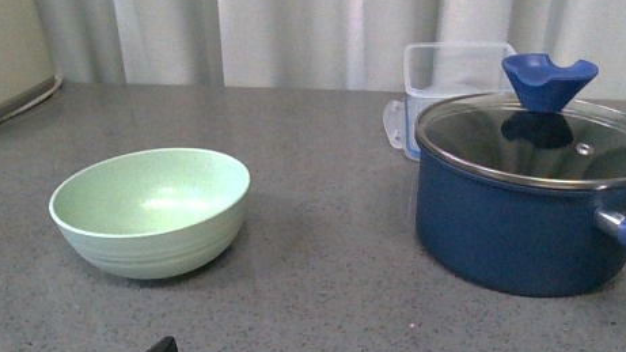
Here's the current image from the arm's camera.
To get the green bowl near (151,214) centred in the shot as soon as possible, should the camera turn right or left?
Left
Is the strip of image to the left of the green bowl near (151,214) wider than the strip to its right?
No
